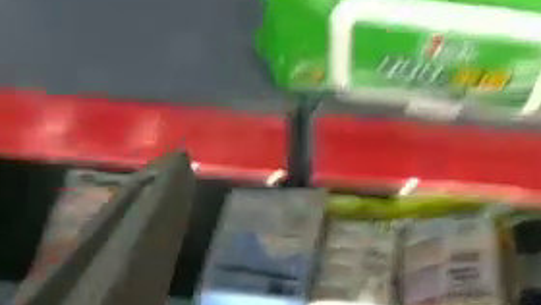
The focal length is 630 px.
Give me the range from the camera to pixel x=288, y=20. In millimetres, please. 328 millimetres
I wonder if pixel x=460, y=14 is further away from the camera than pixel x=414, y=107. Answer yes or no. no
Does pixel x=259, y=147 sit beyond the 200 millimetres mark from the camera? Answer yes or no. yes
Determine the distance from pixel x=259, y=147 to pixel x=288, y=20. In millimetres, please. 89 millimetres
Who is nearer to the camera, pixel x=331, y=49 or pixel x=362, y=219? pixel x=331, y=49
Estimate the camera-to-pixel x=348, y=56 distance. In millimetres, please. 328 millimetres
